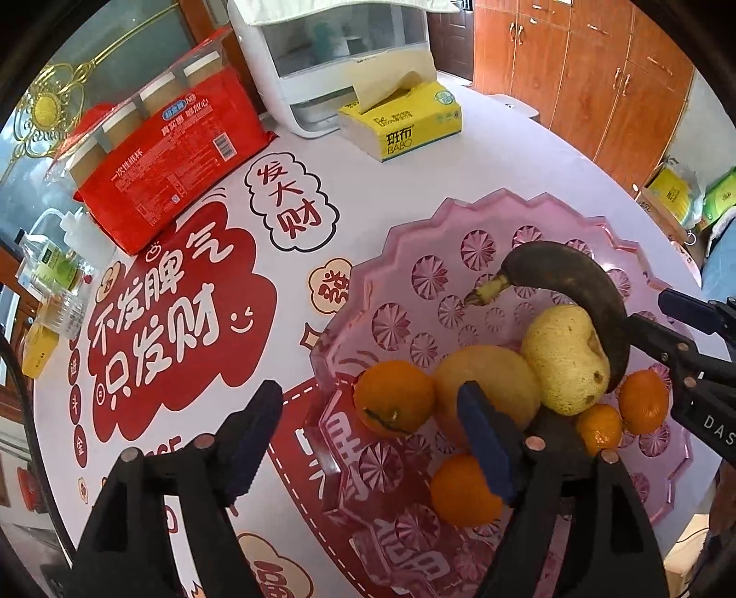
> Can you tell how far the spot at <424, 482> is from the camera? Tell me briefly.
144 mm or so.
> Can you tell how far the spot at <365, 284> is from the camera? Tell me briefly.
162 mm or so.
> Can you tell how far the spot at <304, 77> is from the camera? Tell me briefly.
249 mm or so.
